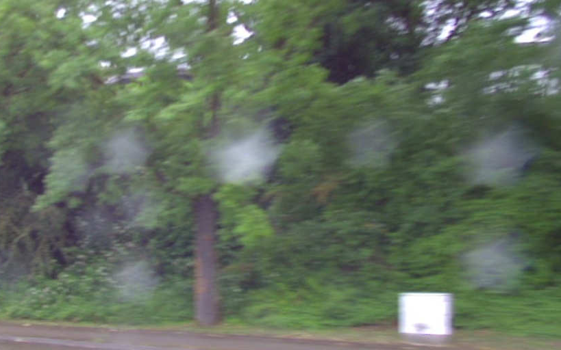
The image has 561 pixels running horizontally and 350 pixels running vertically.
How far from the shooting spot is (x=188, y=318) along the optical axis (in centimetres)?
1779

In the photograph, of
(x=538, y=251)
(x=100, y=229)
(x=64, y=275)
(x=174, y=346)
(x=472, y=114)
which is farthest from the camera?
(x=100, y=229)

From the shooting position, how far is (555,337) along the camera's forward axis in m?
14.5

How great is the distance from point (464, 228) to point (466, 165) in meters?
1.54

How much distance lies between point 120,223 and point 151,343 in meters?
13.2

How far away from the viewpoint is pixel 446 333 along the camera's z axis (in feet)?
45.2

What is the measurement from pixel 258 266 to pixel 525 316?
623cm

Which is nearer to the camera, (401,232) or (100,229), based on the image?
(401,232)

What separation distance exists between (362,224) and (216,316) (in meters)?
4.17

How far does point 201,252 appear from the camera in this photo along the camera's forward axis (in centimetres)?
2130

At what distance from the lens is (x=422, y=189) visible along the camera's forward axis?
711 inches

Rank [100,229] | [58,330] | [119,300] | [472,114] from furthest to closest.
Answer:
[100,229], [472,114], [119,300], [58,330]

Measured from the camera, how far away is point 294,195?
20.1 metres

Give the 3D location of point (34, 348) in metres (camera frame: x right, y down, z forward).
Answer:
(-5.16, 3.54, 13.59)

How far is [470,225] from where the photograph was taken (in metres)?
17.0

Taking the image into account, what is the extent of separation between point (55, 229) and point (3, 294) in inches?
125

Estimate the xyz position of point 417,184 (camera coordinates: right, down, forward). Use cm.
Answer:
(329, 29, 1825)

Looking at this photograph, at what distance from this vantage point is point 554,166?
1805 centimetres

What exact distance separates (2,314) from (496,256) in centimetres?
1444

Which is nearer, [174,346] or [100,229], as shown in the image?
[174,346]

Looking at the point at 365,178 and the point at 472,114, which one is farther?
the point at 472,114

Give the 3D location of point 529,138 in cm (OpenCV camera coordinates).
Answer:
(568, -74, 1799)

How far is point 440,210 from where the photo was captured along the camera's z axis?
57.8ft
